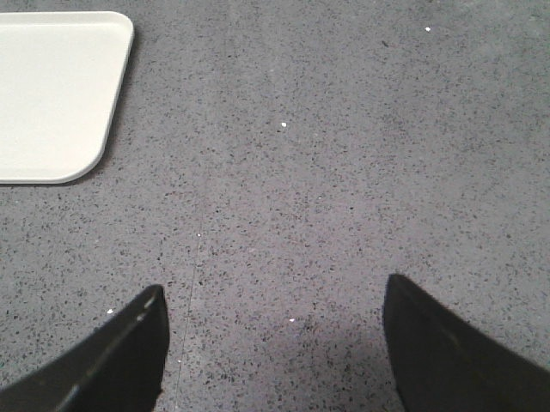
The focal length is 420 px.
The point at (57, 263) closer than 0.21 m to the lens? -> no
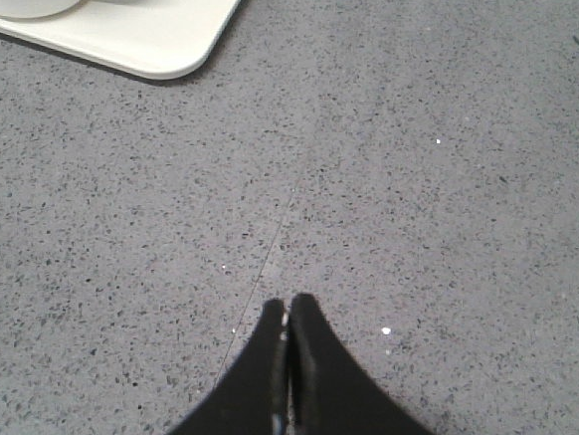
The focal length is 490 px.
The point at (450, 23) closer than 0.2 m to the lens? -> no
